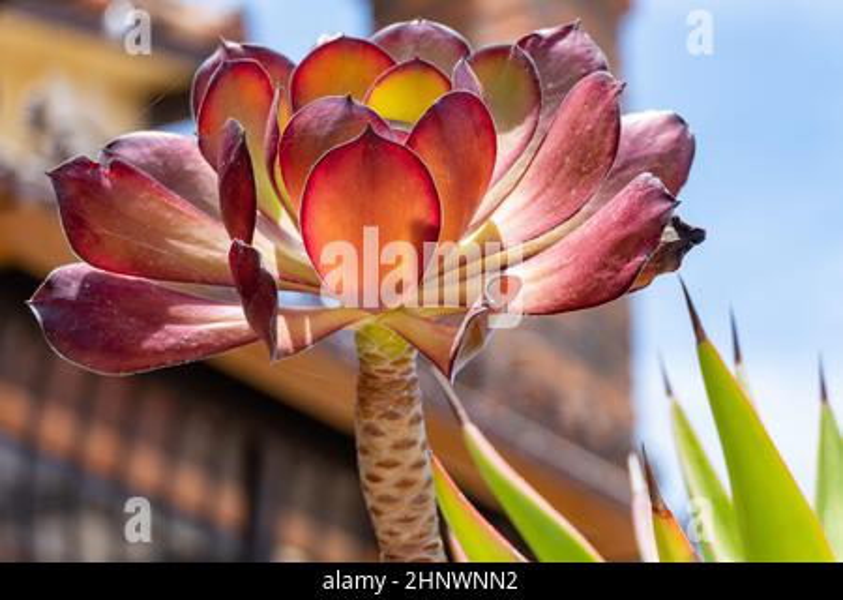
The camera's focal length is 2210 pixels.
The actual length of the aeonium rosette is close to 20 cm.
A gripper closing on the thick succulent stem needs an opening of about 2 cm.
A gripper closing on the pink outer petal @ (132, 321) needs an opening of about 3 cm.
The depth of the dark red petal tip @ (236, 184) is 63 cm.
